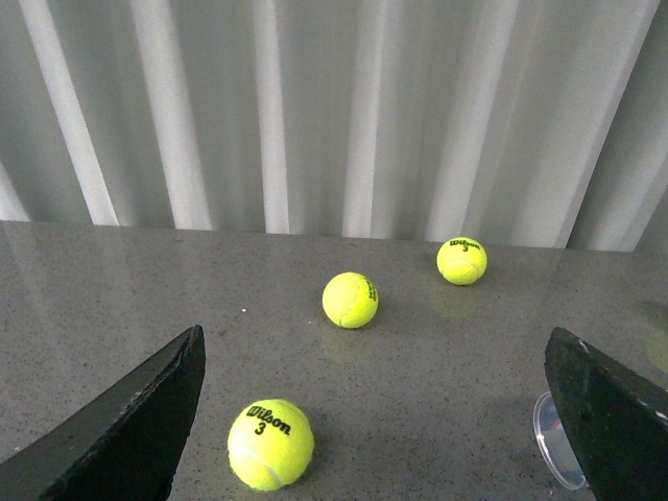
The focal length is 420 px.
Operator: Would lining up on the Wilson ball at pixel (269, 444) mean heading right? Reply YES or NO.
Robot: NO
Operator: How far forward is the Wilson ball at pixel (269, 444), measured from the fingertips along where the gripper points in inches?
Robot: 5 in ahead.
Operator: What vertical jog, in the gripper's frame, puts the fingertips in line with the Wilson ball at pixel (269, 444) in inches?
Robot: A correction of 8 in down.
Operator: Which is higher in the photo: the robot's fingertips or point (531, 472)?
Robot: In the photo, the robot's fingertips appear higher than point (531, 472).
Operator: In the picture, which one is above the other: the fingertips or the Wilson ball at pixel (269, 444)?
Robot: The fingertips appear above the Wilson ball at pixel (269, 444) in the picture.
